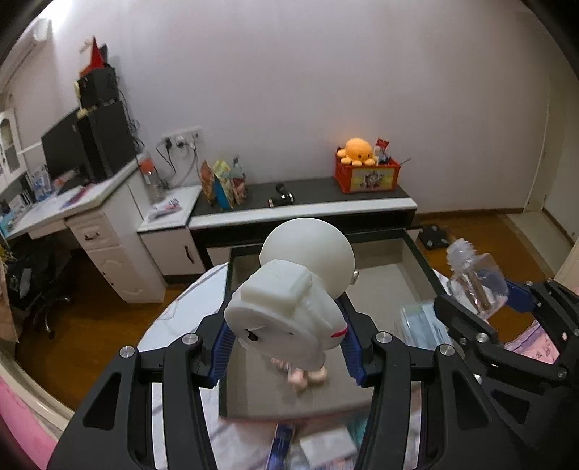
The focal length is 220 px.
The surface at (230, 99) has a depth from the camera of 967 millimeters.
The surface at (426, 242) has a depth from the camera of 1334 millimeters.
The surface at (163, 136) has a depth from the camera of 1033 millimeters.
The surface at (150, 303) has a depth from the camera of 1135 millimeters.
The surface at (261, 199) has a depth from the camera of 1132 millimeters.
